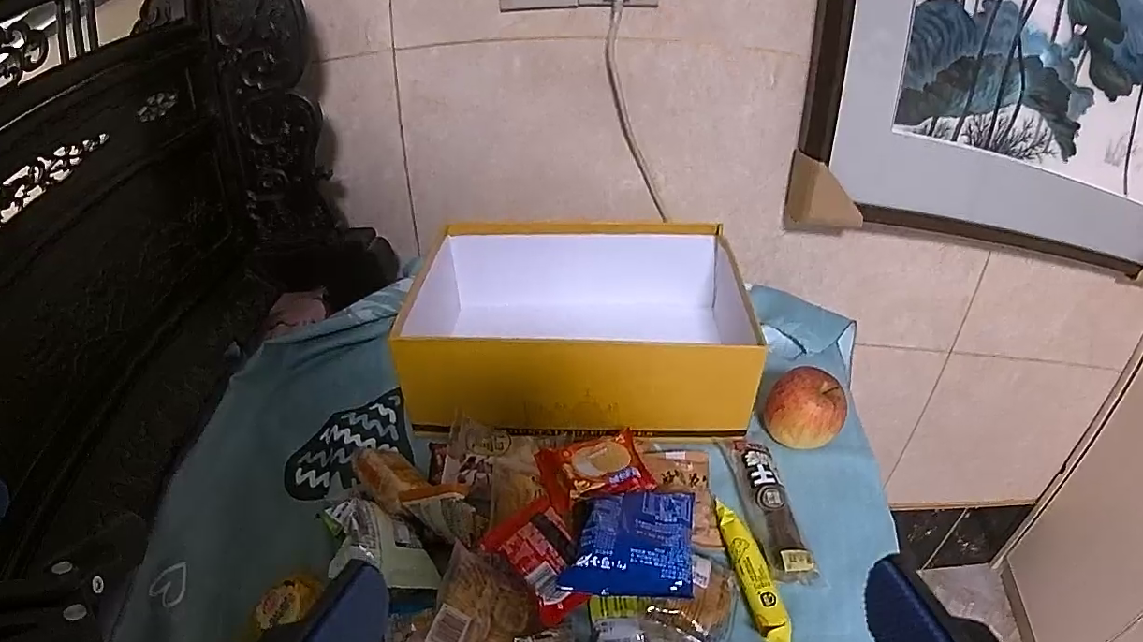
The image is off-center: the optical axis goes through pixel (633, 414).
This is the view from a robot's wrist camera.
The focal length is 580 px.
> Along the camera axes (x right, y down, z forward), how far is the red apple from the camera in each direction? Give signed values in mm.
(158, 14, 501)
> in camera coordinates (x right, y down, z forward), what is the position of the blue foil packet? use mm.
(6, 95, 389)
